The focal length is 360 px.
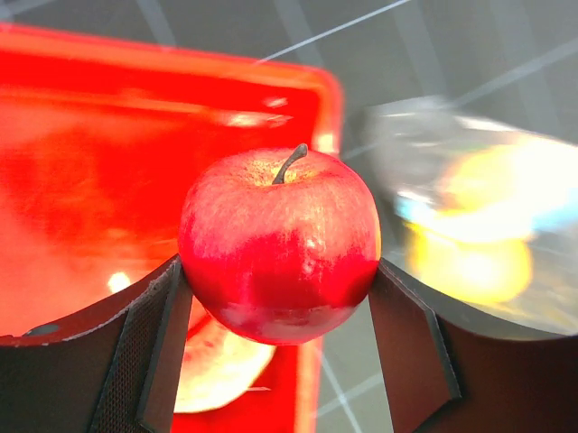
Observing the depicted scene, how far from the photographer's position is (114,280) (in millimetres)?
302

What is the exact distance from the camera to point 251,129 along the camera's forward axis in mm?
313

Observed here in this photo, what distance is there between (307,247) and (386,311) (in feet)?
0.120

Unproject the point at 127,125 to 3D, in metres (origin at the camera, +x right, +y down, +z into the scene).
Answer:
(-0.135, -0.077, 0.293)

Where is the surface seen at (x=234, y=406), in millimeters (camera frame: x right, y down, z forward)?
(-48, 162, 304)

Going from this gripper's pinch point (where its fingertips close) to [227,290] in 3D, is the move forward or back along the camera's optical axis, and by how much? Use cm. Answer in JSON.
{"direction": "back", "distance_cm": 3.8}

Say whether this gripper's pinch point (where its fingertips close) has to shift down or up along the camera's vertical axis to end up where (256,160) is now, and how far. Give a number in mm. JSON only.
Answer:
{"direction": "up", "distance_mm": 41}

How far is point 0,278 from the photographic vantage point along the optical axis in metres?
0.286

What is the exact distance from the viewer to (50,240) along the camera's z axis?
0.951ft

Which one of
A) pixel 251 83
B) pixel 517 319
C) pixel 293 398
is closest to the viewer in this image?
pixel 251 83

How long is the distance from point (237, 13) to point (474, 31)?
9.20 inches

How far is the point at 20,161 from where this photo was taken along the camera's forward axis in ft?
0.919

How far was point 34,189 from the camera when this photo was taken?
284 mm

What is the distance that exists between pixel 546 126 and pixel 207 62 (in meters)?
0.360

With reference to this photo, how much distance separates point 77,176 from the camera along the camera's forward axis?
289 millimetres

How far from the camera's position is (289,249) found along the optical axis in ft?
0.343

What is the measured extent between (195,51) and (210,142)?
78 mm

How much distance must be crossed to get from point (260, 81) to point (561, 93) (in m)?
0.342

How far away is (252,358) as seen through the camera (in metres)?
0.287

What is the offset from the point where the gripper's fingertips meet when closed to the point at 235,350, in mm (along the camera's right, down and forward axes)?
(-42, 91, 143)

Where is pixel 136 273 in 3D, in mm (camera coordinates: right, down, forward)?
(-132, 48, 306)

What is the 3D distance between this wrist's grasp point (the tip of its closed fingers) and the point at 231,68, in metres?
0.146

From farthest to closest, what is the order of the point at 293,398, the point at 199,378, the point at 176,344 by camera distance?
1. the point at 199,378
2. the point at 293,398
3. the point at 176,344

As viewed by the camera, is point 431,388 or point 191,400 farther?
point 191,400

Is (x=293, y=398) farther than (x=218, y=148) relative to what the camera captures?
No

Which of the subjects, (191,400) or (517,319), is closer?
(191,400)
